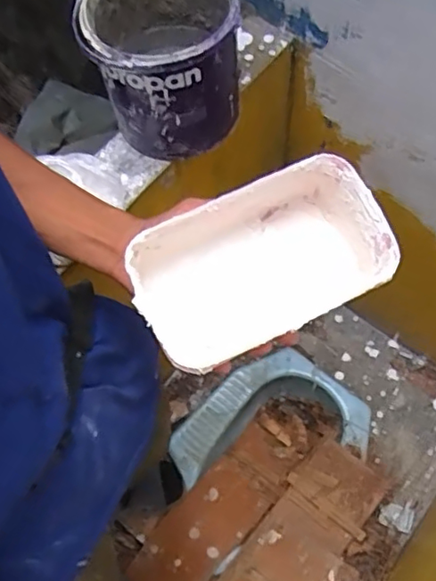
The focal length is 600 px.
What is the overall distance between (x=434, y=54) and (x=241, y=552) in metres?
1.003

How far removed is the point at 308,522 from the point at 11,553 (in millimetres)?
884

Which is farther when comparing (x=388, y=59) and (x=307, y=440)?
(x=307, y=440)

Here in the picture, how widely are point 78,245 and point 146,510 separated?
3.094ft

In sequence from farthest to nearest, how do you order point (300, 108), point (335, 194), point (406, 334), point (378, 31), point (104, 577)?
point (406, 334) → point (300, 108) → point (378, 31) → point (104, 577) → point (335, 194)

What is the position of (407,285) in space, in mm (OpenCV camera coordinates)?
(383, -10, 1220)

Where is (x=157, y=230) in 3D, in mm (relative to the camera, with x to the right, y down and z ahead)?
(-44, -43, 431)

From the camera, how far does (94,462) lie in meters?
0.569

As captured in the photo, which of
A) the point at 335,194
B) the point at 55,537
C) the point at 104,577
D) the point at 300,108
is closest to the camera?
the point at 335,194

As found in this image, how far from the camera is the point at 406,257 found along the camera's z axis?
45.51 inches

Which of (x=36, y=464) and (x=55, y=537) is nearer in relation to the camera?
(x=36, y=464)

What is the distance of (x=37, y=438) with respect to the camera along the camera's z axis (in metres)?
0.471

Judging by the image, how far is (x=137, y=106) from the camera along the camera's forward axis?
2.401 feet

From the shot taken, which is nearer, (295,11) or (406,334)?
(295,11)

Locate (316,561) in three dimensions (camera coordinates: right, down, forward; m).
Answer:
(0.197, 0.546, 1.222)

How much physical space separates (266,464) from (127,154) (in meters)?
0.817

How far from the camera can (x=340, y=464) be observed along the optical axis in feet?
4.270

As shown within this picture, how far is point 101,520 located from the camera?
60.1cm

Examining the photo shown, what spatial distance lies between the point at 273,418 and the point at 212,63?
3.091 feet

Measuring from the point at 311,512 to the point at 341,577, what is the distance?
132mm

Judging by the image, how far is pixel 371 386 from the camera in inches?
55.78

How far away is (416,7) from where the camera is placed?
714 millimetres

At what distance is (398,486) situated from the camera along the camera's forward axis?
4.368 ft
